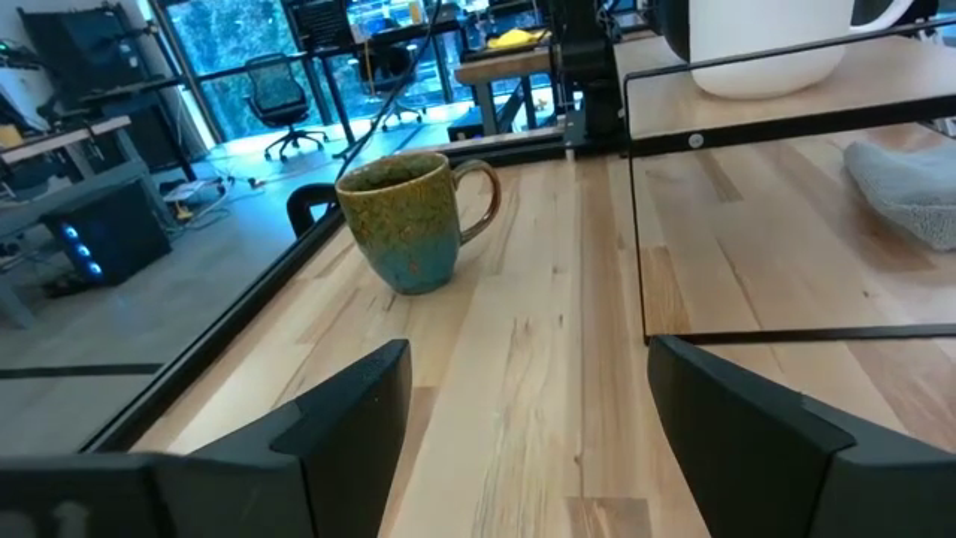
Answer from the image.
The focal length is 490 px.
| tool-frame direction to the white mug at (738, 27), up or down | up |
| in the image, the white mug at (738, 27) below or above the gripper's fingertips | above |
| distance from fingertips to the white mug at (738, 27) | 27.1 cm |
